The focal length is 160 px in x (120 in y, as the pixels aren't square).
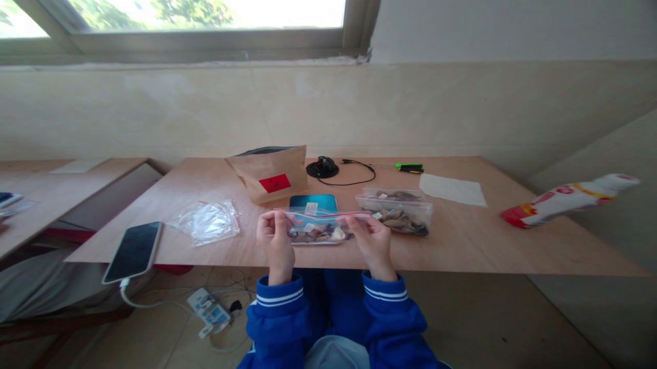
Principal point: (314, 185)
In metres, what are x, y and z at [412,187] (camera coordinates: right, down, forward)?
(0.316, 0.010, 0.526)

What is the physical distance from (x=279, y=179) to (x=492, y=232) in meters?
0.547

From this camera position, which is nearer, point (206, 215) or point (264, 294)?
point (264, 294)

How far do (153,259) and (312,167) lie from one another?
53.0cm

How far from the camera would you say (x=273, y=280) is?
0.800 feet

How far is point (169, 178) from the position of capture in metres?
0.599

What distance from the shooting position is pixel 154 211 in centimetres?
46.9

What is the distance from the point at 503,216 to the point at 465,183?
16.3 centimetres

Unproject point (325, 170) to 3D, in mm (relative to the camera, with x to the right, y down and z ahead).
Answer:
(42, -75, 599)

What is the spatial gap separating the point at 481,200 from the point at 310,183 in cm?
51.4

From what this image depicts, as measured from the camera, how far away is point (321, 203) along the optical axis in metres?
0.456

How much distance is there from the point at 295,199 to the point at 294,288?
0.273m

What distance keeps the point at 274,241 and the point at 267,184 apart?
0.646ft

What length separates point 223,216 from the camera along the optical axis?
1.494 ft

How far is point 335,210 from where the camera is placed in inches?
16.99

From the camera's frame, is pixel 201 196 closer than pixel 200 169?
Yes

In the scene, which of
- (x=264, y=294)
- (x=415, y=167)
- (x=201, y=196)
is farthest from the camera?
(x=415, y=167)

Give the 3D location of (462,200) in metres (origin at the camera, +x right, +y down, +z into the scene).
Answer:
(0.438, 0.059, 0.482)

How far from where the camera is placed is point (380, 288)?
0.802 feet

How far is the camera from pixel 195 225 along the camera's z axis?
430 millimetres

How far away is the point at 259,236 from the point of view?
261 millimetres

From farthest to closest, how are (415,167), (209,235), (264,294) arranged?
(415,167) → (209,235) → (264,294)
